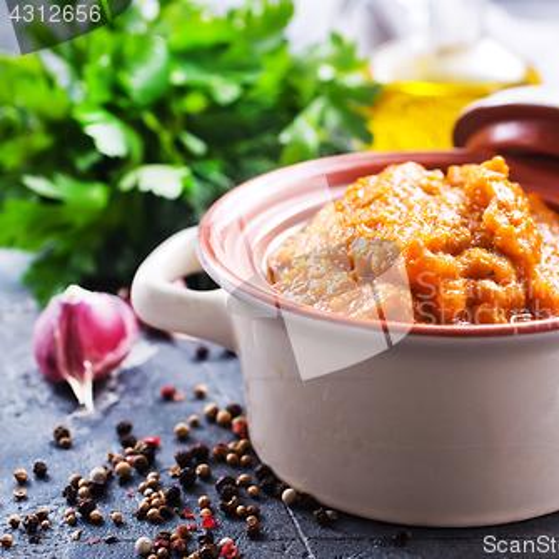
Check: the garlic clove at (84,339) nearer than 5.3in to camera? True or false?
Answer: False
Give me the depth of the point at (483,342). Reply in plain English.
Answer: The distance from the camera to the point at (483,342) comes out to 9.7in.
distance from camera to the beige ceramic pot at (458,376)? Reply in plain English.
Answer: Relative to the camera, the beige ceramic pot at (458,376) sits at a depth of 9.9in.
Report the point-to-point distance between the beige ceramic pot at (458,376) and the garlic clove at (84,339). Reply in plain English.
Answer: Taking depth into account, the beige ceramic pot at (458,376) and the garlic clove at (84,339) are 4.5in apart.
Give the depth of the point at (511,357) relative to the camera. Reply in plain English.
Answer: From the viewpoint of this photo, the point at (511,357) is 9.9in away.
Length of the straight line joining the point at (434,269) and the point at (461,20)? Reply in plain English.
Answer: The point at (461,20) lies at a distance from the point at (434,269) of about 6.4in.
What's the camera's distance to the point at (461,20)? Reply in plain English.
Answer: In this image, the depth of the point at (461,20) is roughly 16.0in.
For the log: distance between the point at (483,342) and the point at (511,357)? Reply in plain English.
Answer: From the point at (483,342) to the point at (511,357) it is 0.4in.
